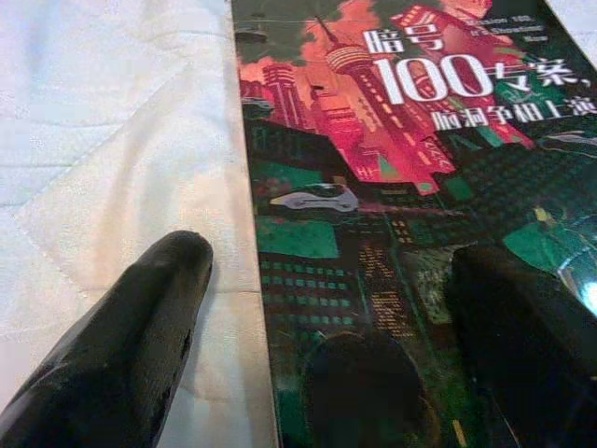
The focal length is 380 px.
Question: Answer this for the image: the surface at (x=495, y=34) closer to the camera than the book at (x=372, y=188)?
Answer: Nope

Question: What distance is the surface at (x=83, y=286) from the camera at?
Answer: Close to 10.2 centimetres.

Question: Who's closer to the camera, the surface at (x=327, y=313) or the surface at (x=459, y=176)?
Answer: Going with the surface at (x=327, y=313).

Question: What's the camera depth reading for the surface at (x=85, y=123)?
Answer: Estimated at 13.2 centimetres.

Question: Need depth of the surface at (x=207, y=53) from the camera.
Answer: I'd say 15.1 centimetres.

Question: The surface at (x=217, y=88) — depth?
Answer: The camera is 14.1 centimetres from the surface at (x=217, y=88).

